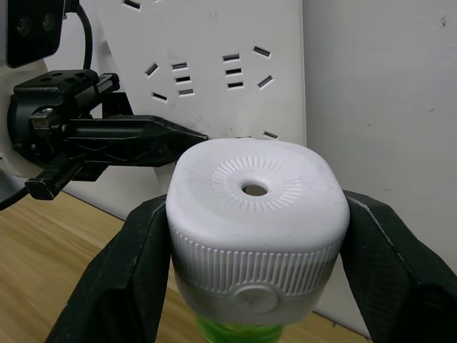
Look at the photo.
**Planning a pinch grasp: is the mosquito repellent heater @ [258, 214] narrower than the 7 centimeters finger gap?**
Yes.

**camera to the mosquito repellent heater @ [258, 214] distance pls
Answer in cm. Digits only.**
7.6

